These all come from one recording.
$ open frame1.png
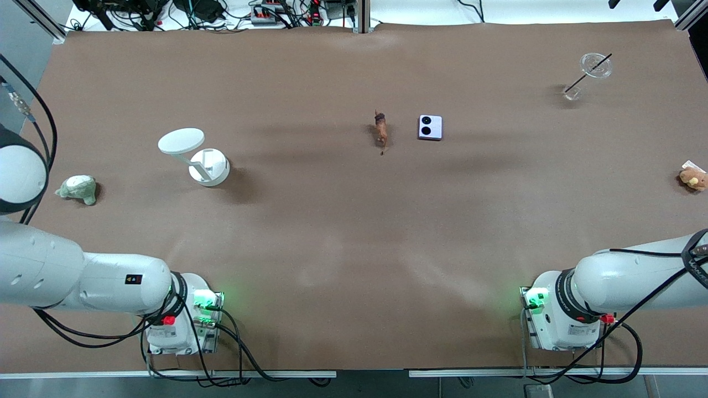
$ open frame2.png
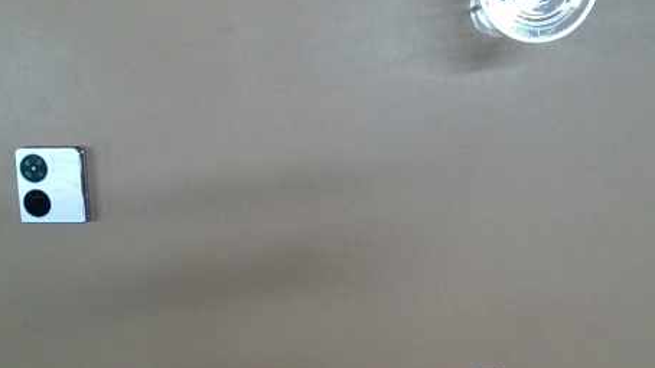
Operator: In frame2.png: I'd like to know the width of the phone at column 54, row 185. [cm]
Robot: 8.1 centimeters
